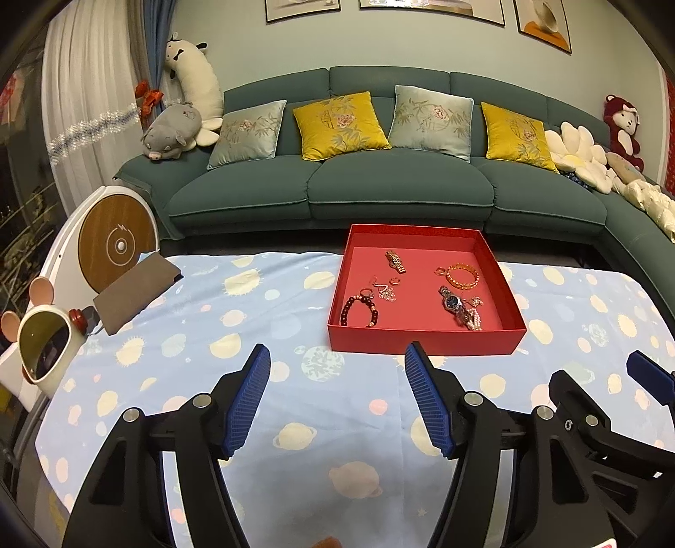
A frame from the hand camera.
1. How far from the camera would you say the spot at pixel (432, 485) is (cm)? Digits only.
18.1
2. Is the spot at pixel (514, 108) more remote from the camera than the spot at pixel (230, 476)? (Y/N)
Y
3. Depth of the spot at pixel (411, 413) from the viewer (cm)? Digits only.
24.7
